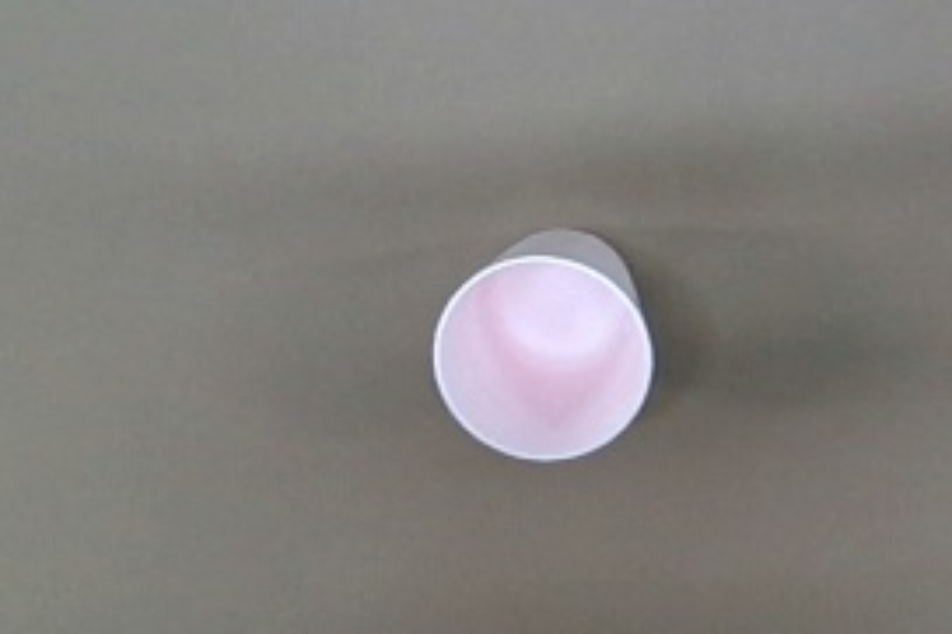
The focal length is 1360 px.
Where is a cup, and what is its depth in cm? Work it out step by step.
Location: (544, 355)
Opposite edges: (447, 402), (641, 305)
Apparent size = √((641 - 447)² + (402 - 305)²) = 217 px
Actual size ≈ 8.5 cm
Depth = focal length × actual size / apparent size = 1360 × 8.5 / 217 = 53.3 cm
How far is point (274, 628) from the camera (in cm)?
59.5
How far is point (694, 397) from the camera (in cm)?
56.5
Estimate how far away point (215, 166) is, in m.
0.542
